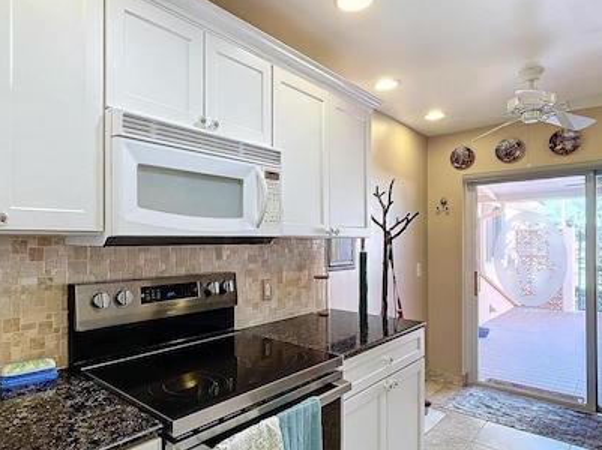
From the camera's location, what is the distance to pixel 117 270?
5.38ft

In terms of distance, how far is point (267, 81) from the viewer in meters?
1.92

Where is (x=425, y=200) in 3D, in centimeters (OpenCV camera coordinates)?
(130, -26, 443)

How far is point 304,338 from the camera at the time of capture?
6.77 feet

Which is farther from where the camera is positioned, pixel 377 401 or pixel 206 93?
pixel 377 401

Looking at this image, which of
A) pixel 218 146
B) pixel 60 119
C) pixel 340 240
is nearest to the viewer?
pixel 60 119

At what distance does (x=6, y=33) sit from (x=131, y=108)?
0.40 metres

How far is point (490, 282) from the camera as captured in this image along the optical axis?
4.25 m

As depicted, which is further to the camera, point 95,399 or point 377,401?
point 377,401

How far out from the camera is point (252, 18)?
2061mm

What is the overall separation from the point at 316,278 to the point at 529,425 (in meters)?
2.18

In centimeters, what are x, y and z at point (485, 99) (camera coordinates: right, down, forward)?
(144, -99, 337)

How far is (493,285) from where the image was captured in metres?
4.25

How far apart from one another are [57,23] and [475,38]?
6.90ft

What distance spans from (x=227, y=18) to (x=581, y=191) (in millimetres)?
3490

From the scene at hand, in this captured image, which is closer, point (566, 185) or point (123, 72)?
point (123, 72)

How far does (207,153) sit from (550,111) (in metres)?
2.27

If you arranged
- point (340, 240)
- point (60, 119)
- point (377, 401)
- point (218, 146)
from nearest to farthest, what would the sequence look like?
point (60, 119) < point (218, 146) < point (377, 401) < point (340, 240)

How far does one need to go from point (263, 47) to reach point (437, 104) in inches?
80.0

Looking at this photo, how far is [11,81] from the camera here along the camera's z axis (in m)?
1.07

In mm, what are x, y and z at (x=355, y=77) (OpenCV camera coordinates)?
(351, -1016, 2830)

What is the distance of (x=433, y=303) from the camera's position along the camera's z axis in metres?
4.37

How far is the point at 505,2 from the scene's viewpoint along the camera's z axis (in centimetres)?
201
